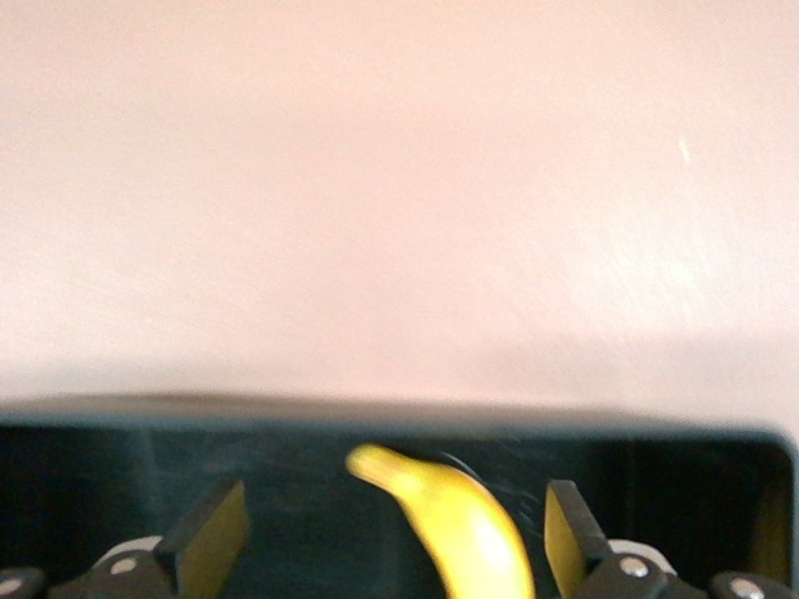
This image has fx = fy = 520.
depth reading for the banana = 235 mm
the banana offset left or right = Right: 28 mm
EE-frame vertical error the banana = Down: 43 mm
